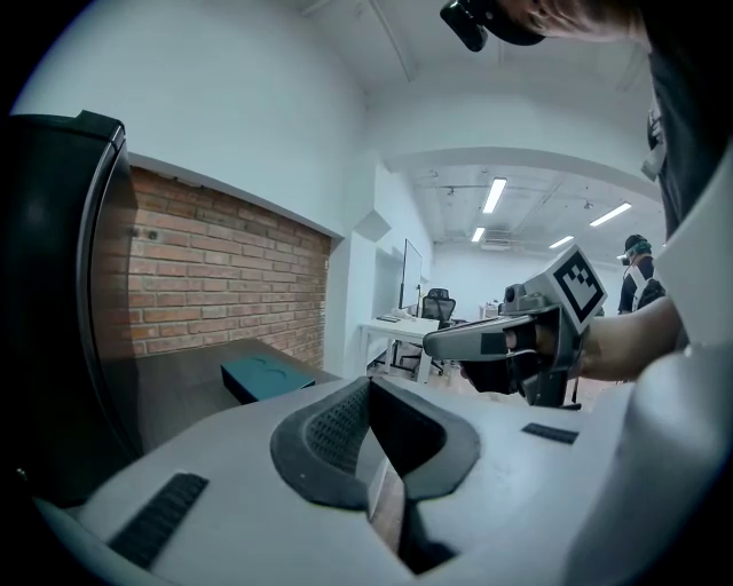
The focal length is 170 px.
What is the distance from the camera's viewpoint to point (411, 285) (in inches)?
98.19

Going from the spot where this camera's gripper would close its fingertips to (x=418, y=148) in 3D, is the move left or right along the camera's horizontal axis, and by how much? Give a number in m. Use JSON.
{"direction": "right", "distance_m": 0.393}

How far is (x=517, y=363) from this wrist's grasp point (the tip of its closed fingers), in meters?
0.154

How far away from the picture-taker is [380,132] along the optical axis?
123.0cm

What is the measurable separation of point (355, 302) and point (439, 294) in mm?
1714

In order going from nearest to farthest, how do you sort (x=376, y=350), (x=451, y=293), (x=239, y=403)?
1. (x=239, y=403)
2. (x=376, y=350)
3. (x=451, y=293)

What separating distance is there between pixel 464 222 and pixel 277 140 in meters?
4.866

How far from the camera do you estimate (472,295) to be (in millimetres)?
4742

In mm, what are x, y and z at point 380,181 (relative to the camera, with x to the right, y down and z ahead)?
(101, -868, 1224)

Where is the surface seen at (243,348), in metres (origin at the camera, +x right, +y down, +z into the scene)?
(-0.553, 0.253, 0.652)

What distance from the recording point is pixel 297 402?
7.4cm

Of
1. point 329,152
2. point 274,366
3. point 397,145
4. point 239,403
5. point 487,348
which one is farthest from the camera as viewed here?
point 397,145

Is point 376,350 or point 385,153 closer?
point 385,153

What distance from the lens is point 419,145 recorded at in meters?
1.105

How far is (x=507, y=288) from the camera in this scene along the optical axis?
6.90 inches

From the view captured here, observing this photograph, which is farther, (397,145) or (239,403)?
(397,145)

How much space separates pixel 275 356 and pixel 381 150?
65.64 inches

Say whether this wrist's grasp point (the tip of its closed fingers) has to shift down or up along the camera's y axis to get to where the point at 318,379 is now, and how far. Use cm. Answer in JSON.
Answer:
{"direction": "down", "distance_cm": 23.9}

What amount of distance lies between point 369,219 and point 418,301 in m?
2.153

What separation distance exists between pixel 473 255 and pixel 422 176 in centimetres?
321.0

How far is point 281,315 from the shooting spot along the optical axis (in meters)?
0.960

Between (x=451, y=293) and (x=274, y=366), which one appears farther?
(x=451, y=293)

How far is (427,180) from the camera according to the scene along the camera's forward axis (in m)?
2.719

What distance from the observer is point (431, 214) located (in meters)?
4.032

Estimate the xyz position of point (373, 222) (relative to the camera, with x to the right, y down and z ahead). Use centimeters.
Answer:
(4.7, -53.8, 128.9)

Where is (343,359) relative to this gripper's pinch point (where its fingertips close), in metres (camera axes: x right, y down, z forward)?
(-0.196, 0.466, 1.143)

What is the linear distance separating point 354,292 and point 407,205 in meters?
2.113
